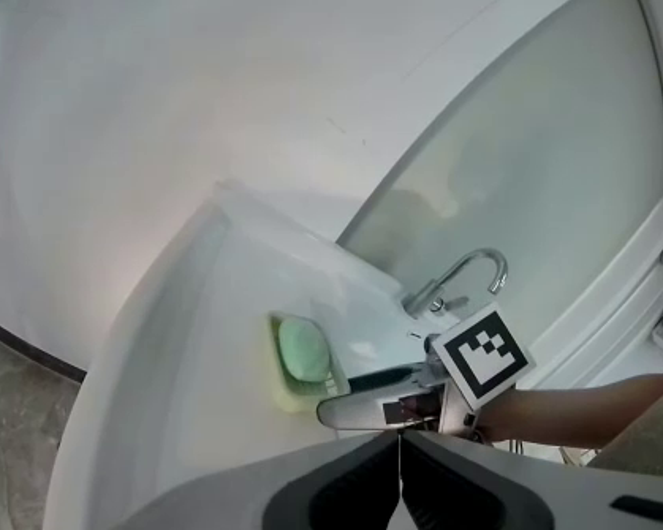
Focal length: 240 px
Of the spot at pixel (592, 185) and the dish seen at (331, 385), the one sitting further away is the spot at pixel (592, 185).
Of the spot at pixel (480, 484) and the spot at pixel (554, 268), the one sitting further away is the spot at pixel (554, 268).
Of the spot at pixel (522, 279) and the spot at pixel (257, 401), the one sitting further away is the spot at pixel (522, 279).
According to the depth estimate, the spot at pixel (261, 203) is 0.467 metres from the camera.
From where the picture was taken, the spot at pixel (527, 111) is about 0.535 metres away.
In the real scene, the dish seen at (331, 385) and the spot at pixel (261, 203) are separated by 0.362 metres, point to point.
